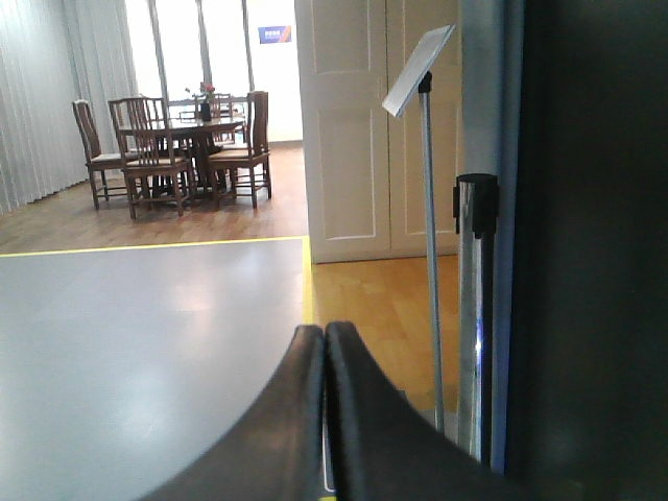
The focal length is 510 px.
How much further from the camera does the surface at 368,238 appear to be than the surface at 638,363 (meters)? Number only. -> 2.34
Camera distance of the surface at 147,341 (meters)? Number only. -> 2.35
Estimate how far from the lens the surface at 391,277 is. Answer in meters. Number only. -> 2.80
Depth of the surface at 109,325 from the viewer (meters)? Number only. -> 2.54
